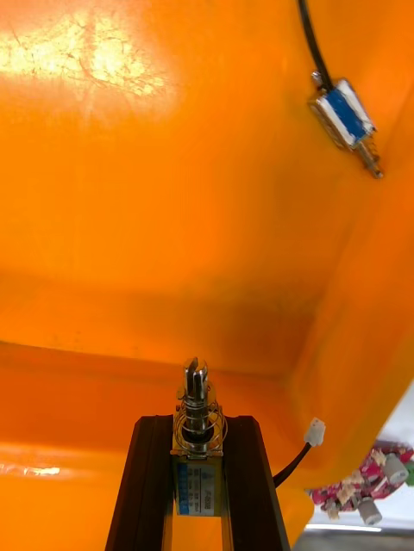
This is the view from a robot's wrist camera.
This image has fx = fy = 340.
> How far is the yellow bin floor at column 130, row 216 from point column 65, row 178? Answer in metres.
Straight line: 0.039 m.
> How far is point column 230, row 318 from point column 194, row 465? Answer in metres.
Straight line: 0.134 m.
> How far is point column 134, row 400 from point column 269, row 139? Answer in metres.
Straight line: 0.163 m.
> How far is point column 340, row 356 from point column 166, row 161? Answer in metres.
Straight line: 0.142 m.
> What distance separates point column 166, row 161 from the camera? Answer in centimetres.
Somewhere near 17.6 cm.
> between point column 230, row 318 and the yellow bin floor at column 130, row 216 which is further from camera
Looks like point column 230, row 318.
